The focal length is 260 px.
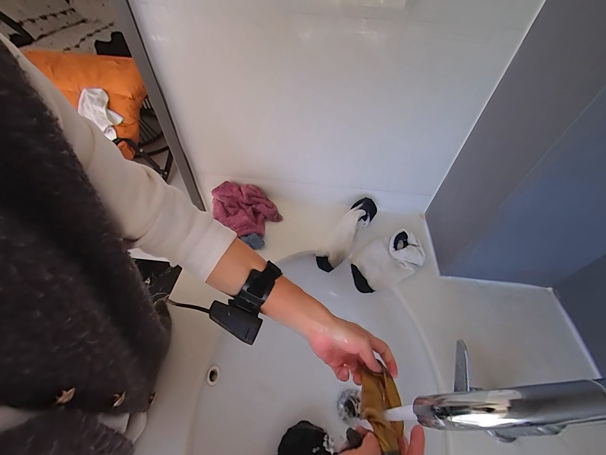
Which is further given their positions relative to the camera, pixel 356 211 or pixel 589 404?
pixel 356 211

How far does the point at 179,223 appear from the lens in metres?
0.299

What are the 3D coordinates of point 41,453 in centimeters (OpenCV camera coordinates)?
(-15.6, 13.5, 15.5)

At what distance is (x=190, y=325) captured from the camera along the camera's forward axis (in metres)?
0.441

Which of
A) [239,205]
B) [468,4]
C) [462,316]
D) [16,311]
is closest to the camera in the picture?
[16,311]

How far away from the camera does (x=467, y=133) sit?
18.09 inches

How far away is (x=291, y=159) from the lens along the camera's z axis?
0.561 m

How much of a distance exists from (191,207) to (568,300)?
0.822 metres

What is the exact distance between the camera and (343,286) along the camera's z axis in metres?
0.554

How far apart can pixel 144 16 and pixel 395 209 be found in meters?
0.563

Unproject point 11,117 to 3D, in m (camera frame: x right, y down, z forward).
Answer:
(-0.171, -0.064, 0.152)

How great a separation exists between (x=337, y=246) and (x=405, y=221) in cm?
19.1

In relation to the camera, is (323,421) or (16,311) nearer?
(16,311)

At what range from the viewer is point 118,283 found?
0.825 feet

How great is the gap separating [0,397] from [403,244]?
0.537 meters

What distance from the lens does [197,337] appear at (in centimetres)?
43.9

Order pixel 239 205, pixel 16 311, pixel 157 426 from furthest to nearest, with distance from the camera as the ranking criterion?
1. pixel 239 205
2. pixel 157 426
3. pixel 16 311

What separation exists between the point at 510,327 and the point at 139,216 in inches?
23.14

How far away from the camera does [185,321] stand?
44.0 centimetres

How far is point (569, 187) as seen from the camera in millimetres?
433

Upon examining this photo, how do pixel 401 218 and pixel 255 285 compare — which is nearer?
pixel 255 285

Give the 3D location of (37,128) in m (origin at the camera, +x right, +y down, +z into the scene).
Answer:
(-0.166, -0.062, 0.162)

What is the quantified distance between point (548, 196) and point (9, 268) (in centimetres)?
68.4
